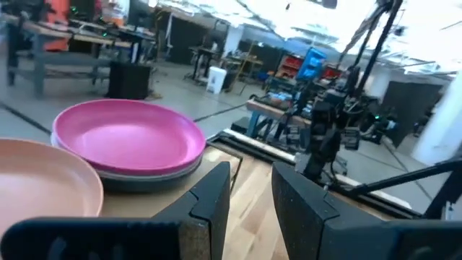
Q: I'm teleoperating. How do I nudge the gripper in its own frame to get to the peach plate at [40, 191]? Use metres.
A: Left by 0.203 m / down by 0.080 m / forward by 0.100 m
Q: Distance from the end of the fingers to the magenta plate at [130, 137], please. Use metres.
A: 0.284 m
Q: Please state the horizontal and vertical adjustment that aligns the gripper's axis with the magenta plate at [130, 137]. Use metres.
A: Left by 0.161 m / down by 0.069 m
